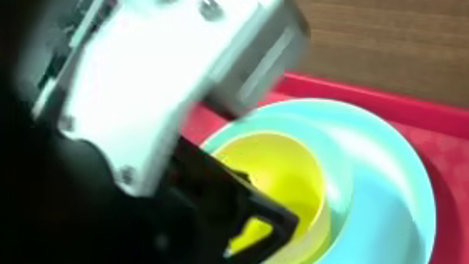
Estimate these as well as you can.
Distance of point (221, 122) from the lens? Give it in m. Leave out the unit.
0.444
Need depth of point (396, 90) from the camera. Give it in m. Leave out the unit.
0.406
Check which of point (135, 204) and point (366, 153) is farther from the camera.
point (366, 153)
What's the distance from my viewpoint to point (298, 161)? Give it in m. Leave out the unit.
0.315
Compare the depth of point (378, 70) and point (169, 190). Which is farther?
point (378, 70)
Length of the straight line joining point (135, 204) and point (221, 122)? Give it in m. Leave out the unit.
0.282
